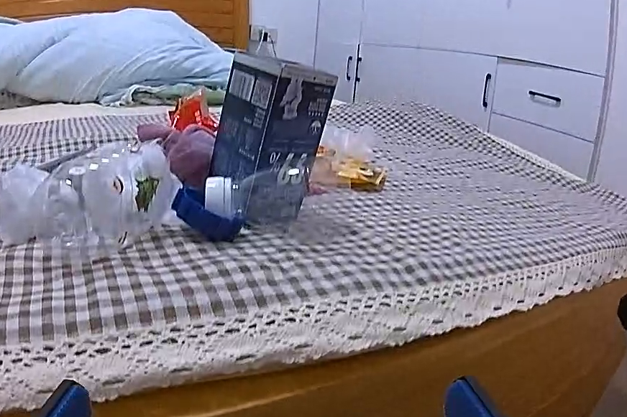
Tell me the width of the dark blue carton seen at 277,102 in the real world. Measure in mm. Close to 83 mm.
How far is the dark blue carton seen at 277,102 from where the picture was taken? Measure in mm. That's 306 mm.
